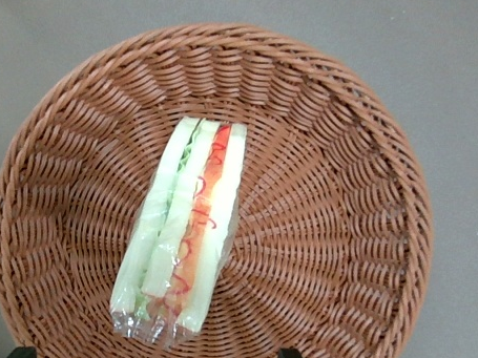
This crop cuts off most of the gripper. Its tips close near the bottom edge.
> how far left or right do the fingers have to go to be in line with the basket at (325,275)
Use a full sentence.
I need to move sideways to line up with the basket, and the move is 11 cm to the right.
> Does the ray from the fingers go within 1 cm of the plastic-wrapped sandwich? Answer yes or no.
No.
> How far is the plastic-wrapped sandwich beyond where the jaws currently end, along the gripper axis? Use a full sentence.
In the gripper's forward direction, the gap from the tips to the plastic-wrapped sandwich measures 5 cm.
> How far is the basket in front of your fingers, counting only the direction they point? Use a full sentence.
The fingertips would draw level with the basket after a forward move of 14 cm.
